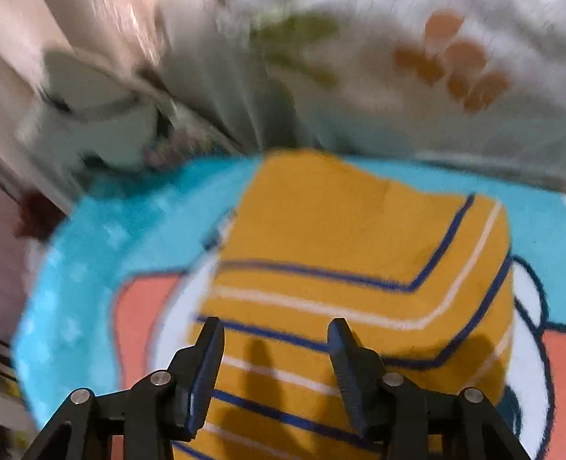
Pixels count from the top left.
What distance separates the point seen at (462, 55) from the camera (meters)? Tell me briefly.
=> 0.130 meters.
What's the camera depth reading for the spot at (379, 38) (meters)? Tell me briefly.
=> Depth: 0.153 meters.
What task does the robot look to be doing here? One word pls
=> folding
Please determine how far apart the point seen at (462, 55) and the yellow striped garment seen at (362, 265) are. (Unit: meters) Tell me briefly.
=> Close to 0.160 meters.
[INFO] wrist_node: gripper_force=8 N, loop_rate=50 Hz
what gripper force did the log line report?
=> 8 N
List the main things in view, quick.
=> gripper fingers, yellow striped cloth, patterned fabrics
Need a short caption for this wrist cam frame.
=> Gripper over striped yellow cloth
